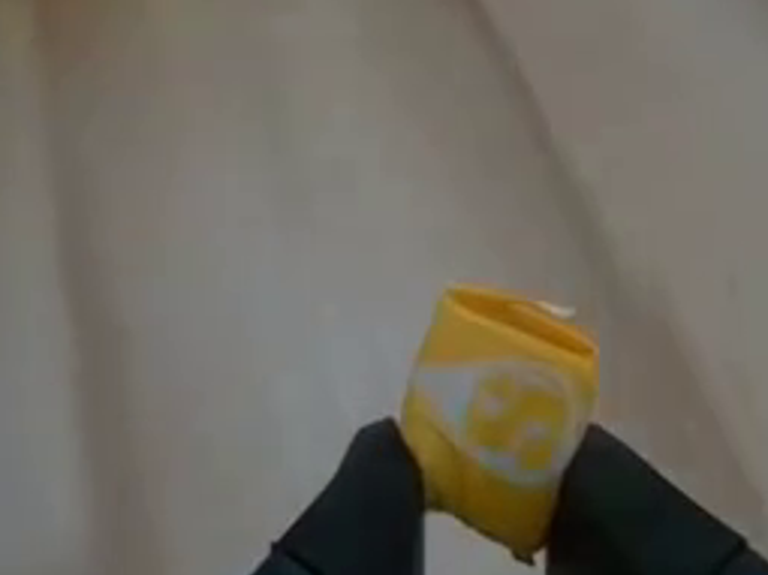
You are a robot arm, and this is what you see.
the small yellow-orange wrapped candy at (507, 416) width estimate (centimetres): 1.9
